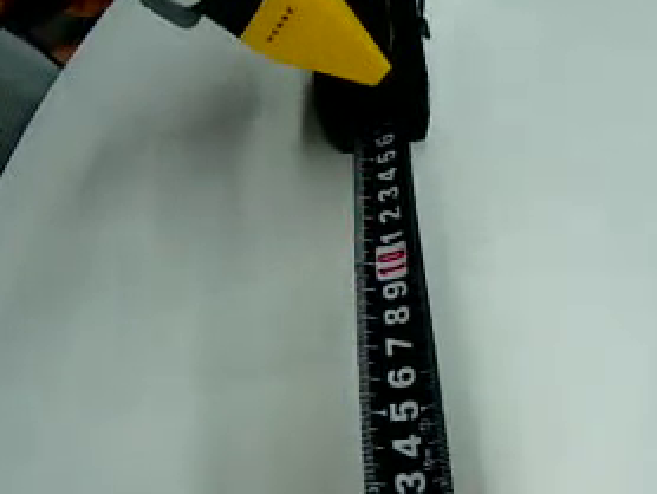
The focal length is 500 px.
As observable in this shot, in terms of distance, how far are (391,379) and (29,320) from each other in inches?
7.99

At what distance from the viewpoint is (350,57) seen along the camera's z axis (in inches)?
6.09

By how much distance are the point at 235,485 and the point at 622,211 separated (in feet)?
0.530

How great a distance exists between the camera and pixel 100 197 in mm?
261

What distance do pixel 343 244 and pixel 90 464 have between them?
131 millimetres

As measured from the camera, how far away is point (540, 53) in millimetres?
217

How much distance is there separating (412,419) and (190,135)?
201mm

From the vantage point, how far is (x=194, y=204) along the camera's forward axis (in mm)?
226

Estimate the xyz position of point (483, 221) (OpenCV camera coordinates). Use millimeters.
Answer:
(54, -10, 170)

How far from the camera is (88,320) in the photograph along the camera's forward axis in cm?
21.0

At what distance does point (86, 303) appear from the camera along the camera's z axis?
216 millimetres

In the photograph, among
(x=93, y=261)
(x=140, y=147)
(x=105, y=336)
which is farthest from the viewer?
(x=140, y=147)

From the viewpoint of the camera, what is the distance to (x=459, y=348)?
146 millimetres

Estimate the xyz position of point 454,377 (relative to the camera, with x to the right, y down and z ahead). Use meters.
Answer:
(0.037, 0.038, 0.141)

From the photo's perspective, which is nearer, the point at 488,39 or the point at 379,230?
the point at 379,230

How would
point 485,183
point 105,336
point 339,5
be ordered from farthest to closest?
point 105,336, point 485,183, point 339,5

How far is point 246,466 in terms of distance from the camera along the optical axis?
0.147 metres

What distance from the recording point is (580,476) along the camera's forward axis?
11.2cm

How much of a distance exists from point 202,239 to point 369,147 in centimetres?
8.1

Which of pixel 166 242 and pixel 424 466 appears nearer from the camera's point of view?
pixel 424 466

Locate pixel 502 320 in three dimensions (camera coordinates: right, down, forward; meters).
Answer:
(0.053, 0.022, 0.147)

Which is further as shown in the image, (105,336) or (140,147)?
(140,147)

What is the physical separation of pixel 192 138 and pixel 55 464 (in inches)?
6.77
